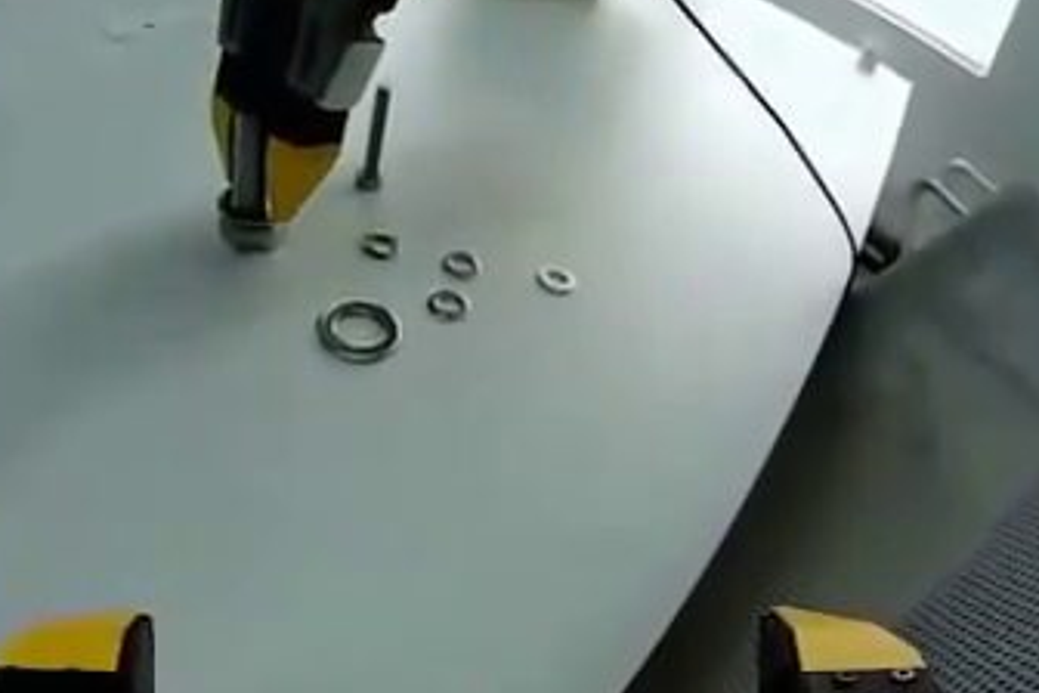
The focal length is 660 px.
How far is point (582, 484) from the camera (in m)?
0.240
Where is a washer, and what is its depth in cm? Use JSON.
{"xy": [344, 310], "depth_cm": 28.2}
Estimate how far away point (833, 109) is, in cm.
79.7
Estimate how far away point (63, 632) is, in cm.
9.0
